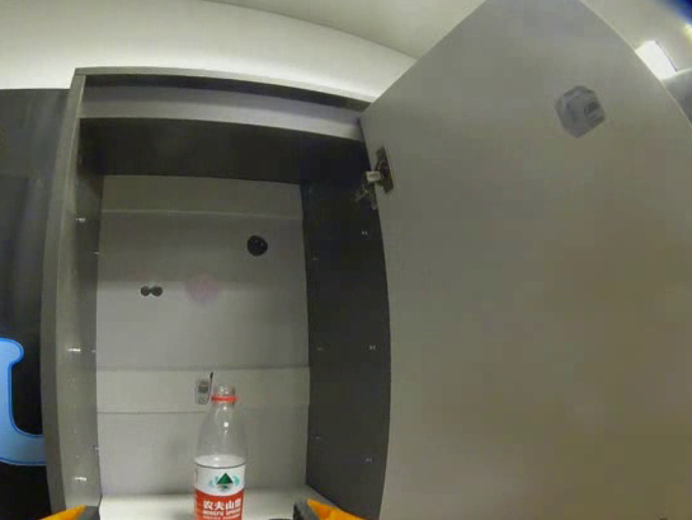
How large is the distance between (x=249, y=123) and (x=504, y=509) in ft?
1.684

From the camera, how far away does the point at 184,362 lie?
578 mm

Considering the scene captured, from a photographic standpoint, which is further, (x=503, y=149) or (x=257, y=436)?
(x=257, y=436)

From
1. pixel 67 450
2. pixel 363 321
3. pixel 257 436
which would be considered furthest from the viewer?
pixel 257 436

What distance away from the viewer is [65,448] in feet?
0.833

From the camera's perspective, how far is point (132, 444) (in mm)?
498

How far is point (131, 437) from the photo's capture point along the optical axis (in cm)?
50.0

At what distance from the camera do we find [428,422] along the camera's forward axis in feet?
1.238

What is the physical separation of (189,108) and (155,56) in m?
0.847

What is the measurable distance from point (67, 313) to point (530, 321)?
411mm

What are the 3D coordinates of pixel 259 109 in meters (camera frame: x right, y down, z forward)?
(-0.091, -0.212, 0.466)

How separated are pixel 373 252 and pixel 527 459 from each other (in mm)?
330

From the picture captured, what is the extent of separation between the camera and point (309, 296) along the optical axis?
70.1cm

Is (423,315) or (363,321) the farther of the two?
(363,321)

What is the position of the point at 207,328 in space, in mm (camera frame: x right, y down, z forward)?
(-220, 124, 612)

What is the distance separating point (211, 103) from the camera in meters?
0.438

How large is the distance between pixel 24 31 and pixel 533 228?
4.579ft

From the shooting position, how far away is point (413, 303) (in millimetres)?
428

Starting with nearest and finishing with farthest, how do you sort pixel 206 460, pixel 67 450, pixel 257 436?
pixel 67 450 < pixel 206 460 < pixel 257 436

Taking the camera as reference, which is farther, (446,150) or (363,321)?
(363,321)

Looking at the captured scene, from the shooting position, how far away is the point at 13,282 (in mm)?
596

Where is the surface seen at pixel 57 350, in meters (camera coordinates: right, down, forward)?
(-0.235, 0.082, 0.265)

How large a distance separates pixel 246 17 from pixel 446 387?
1.529m
